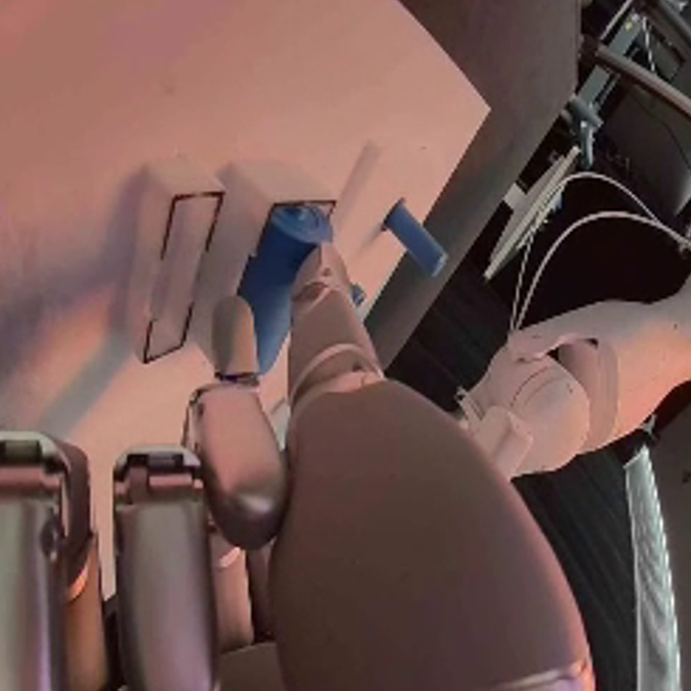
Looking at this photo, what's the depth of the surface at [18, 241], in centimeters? ~7.3cm
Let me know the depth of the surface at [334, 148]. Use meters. ~0.165m
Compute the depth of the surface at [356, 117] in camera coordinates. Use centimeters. ~16.3cm
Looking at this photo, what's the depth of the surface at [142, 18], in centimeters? ~7.0cm
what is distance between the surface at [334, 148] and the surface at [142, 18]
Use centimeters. ~10.4cm
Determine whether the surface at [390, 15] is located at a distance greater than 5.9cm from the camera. Yes
